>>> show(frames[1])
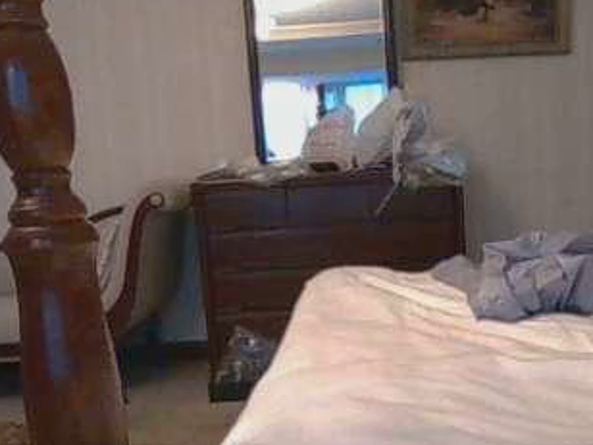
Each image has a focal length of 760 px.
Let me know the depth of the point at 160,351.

About 3.87 m.

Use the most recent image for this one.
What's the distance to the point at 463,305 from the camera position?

About 1.34 m.

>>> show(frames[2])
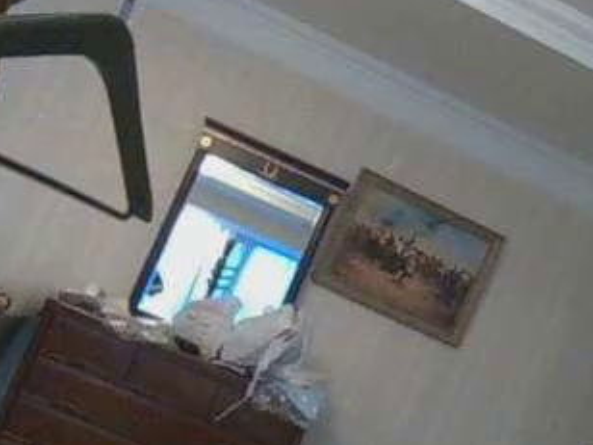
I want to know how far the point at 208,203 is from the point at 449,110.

About 1.28 m.

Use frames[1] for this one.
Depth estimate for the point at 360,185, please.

About 3.26 m.

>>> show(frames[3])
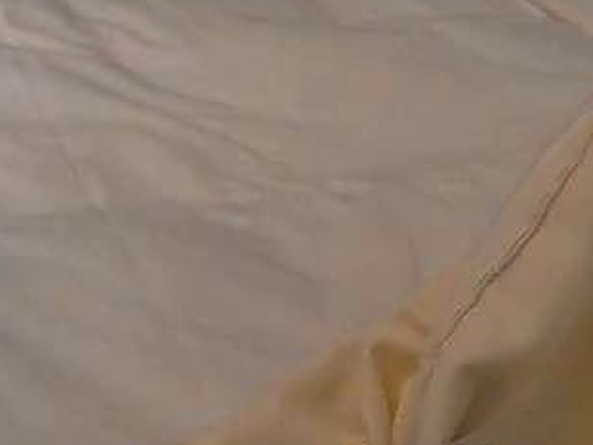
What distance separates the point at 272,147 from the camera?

About 0.55 m.

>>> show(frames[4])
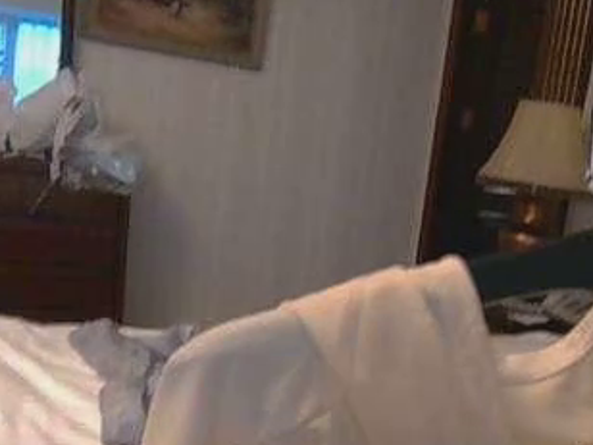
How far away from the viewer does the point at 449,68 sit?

About 3.91 m.

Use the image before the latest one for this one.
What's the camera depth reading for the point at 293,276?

About 0.40 m.

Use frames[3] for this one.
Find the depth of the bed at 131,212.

About 0.45 m.

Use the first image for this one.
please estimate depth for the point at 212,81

About 3.78 m.

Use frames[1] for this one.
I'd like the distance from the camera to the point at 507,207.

About 3.70 m.

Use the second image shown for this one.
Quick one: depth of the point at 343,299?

About 3.67 m.

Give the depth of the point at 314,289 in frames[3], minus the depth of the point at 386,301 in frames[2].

-3.29 m.

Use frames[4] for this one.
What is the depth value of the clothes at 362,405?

About 0.36 m.

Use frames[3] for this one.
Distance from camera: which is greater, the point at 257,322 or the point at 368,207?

The point at 368,207.

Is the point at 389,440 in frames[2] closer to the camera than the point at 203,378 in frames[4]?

No.

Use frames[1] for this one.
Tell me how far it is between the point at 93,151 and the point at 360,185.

About 1.40 m.

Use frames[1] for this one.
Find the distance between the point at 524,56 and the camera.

About 3.66 m.

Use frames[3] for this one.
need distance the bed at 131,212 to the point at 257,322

About 0.12 m.

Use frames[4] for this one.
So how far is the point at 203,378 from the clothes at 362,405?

About 0.08 m.

